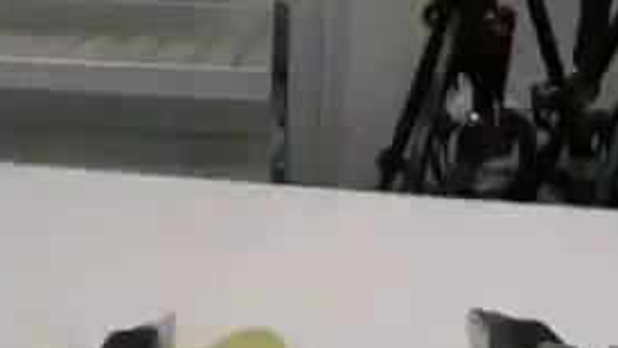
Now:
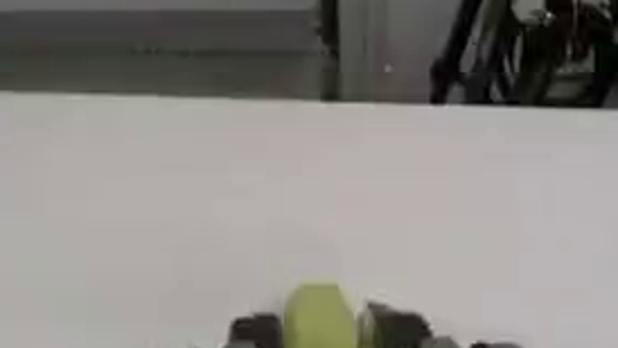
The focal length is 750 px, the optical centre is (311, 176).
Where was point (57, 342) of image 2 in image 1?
[34, 346]
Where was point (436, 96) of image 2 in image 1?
[383, 182]
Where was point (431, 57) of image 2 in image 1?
[377, 148]
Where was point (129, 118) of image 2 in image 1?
[98, 186]
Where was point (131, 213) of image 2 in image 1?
[95, 258]
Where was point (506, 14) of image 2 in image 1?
[440, 113]
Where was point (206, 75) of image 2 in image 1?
[171, 154]
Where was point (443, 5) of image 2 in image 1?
[392, 101]
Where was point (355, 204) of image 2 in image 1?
[268, 259]
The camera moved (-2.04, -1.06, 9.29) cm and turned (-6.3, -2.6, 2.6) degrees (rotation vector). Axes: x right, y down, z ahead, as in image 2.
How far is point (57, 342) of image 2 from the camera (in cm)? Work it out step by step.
Same point in image 1: (34, 346)
Lens distortion: small
With the camera's turn undone = (34, 346) rotated by (6.3, 2.6, -2.6) degrees = (83, 270)
Disparity in y = 270 - 342 = -72 px
Pixels from centre = 270 - 176 = 94 px
Depth = (focal length * move down - pixels from centre * move ahead) / disparity = (750 * (-1.06) - 94 * 9.29) / (-72) = (-795 - 873.26) / (-72) = -1668.26 / (-72) = 23.2 cm
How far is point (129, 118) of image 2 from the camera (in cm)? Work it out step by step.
Same point in image 1: (98, 186)
Lens distortion: small
With the camera's turn undone = (98, 186) rotated by (6.3, 2.6, -2.6) degrees = (132, 113)
Disparity in y = 113 - 118 = -5 px, too small to triangulate
Depth by eye ~ 36.6 cm
